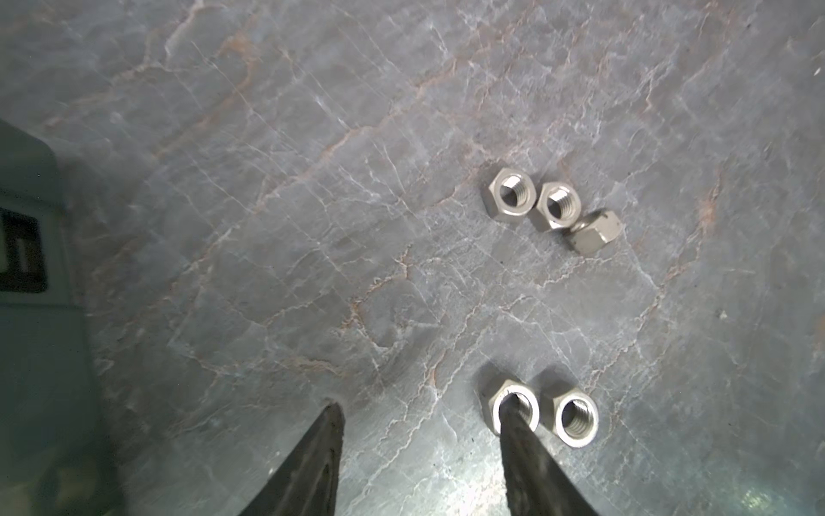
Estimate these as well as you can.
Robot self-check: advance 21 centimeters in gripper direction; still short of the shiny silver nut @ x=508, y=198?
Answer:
No.
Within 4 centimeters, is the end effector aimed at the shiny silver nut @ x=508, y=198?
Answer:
No.
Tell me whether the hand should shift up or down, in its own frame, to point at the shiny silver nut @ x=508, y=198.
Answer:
Up.
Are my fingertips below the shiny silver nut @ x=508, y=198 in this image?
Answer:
Yes.
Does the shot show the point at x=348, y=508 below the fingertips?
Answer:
Yes.
